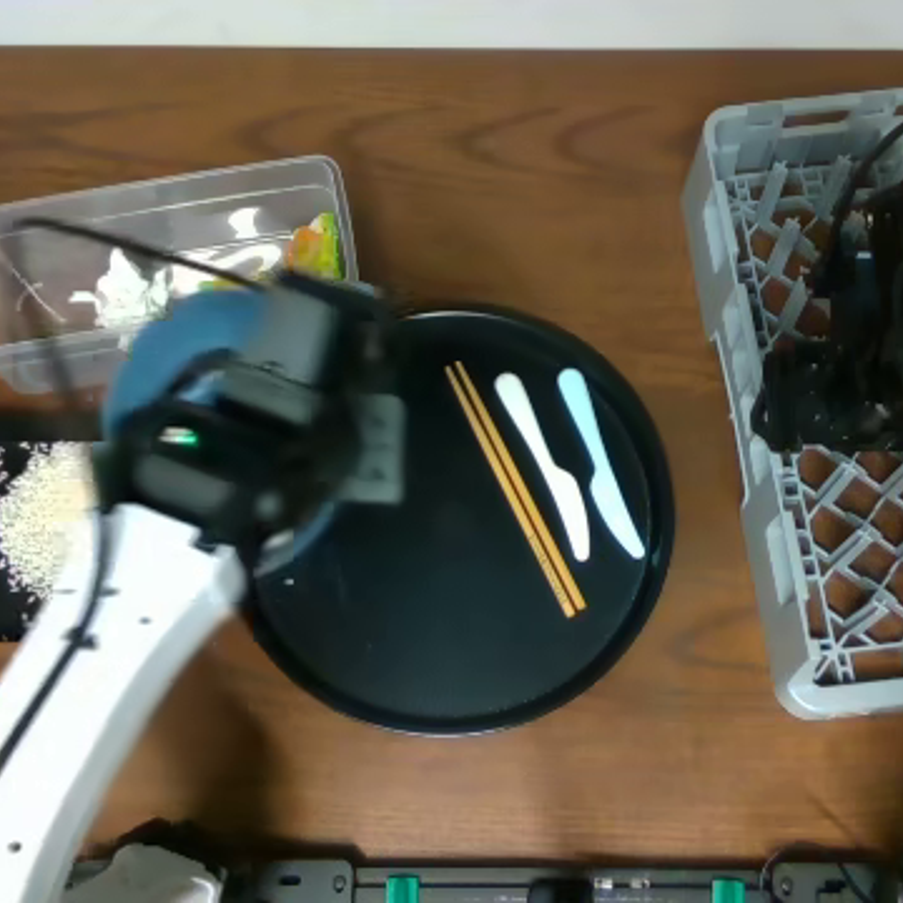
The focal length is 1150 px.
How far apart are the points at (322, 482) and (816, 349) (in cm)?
31.8
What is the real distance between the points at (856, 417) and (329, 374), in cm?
32.3
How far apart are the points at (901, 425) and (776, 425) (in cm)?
8.2
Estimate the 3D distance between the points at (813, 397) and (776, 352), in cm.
4.1
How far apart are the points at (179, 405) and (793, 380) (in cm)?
37.8
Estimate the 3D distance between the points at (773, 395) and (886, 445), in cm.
7.6
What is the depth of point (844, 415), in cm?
69.8
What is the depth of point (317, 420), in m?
0.61
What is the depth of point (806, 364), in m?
0.71
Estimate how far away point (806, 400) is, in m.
0.70
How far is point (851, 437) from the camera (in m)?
0.71
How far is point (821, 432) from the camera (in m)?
0.70
